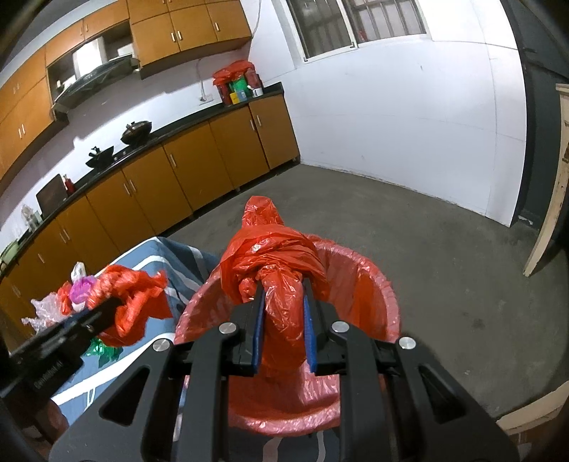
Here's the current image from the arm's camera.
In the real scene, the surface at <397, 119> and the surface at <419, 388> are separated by 1.38 metres, point to point.
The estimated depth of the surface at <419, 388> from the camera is 0.04 metres.
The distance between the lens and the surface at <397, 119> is 1.04 metres.
